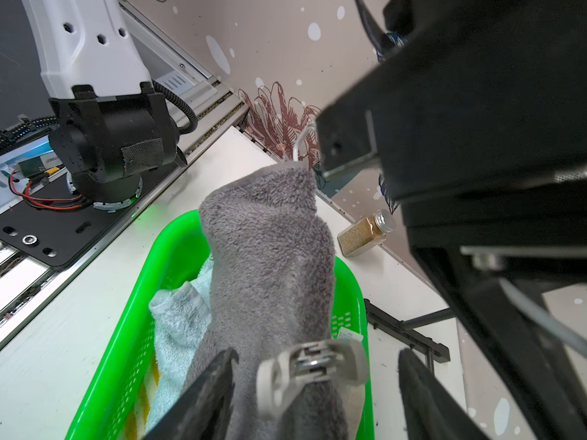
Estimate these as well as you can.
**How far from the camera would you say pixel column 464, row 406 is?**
Maybe 510 mm.

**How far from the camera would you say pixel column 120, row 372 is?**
Maybe 199 mm.

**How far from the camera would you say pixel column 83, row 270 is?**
Maybe 295 mm.

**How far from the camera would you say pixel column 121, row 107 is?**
Maybe 230 mm.

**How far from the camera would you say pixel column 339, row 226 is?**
Maybe 547 mm.

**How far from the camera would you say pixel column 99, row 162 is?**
Maybe 230 mm.

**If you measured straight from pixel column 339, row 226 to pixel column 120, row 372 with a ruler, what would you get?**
427 mm

